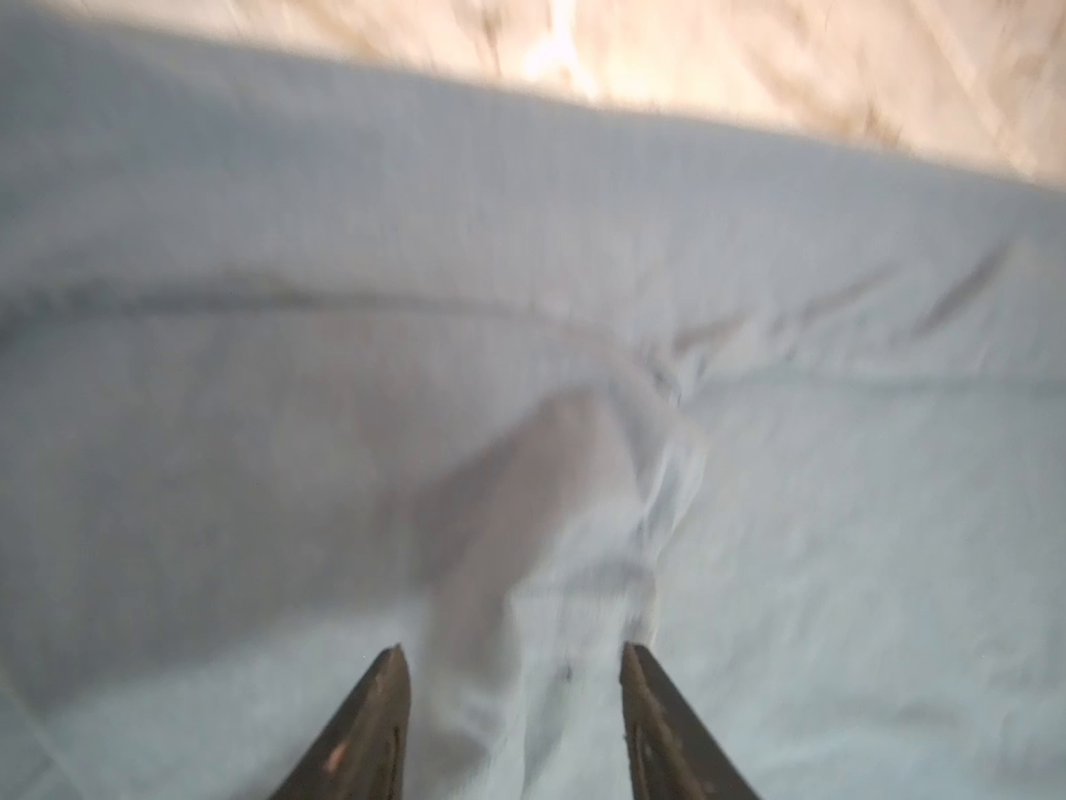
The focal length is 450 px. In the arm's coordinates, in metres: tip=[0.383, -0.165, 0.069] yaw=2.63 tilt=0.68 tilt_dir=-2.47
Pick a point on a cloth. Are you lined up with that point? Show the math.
Cloth: pixel (354, 359)
Where the gripper would land, going straight down: (461, 611)
Error right in the image ≈ -0.037 m
Error up in the image ≈ 0.076 m
Image right, in the arm's axes = (cos(yaw), sin(yaw)) = (cos(2.63), sin(2.63)) = (-0.872, 0.490)
Image up, in the arm's axes = (-sin(yaw), cos(yaw)) = (-0.490, -0.872)
Move = error right × image right + error up × image up = -0.037 × (-0.872, 0.490) + 0.076 × (-0.490, -0.872) = (-0.005, -0.084) m
Goal = tip + move = (0.383, -0.165) + (-0.005, -0.084) = (0.378, -0.249) m
Distance to move = √((-0.005)² + (-0.084)²) = 0.084 m
Lined up (within 0.02 m)? 0.084 ≥ 0.02, so no
